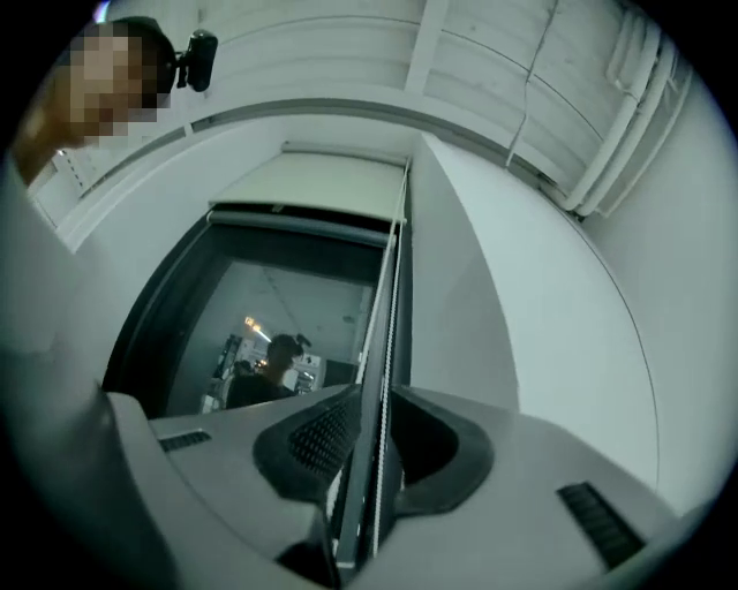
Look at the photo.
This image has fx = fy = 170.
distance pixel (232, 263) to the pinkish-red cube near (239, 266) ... No pinkish-red cube visible.
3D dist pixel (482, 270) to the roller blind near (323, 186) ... 65.1 cm.
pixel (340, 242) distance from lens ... 49.9 cm.
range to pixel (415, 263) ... 43.3 cm.
